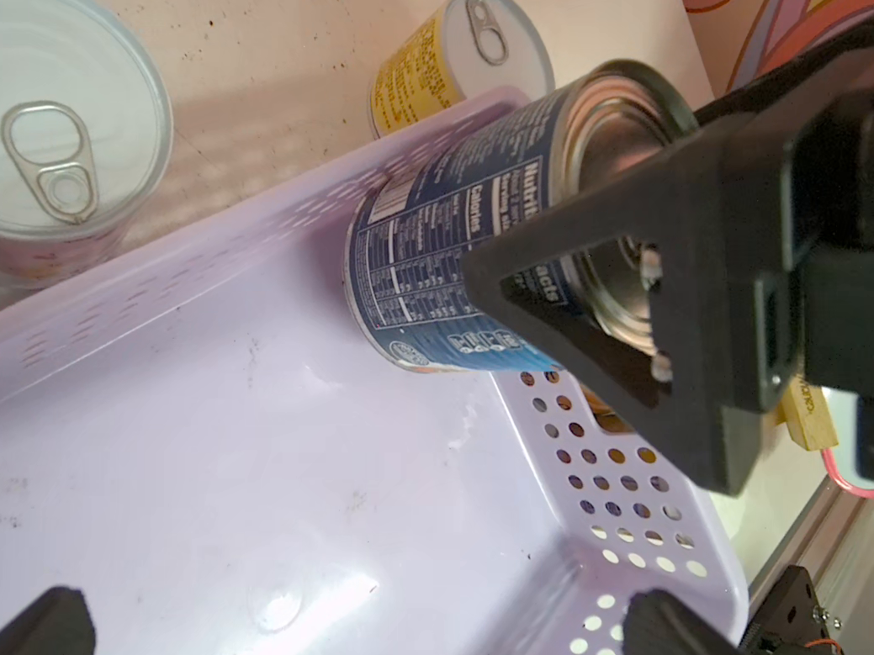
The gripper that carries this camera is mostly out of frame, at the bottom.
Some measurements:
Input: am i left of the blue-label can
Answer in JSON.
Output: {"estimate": true}
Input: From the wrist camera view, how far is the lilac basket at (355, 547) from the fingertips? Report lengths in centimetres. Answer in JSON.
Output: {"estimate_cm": 16.4}
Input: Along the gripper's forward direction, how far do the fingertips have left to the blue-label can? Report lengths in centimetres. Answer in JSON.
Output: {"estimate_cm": 9.2}
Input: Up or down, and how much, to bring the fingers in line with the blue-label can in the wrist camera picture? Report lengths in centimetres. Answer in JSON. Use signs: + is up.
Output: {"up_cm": 5.5}
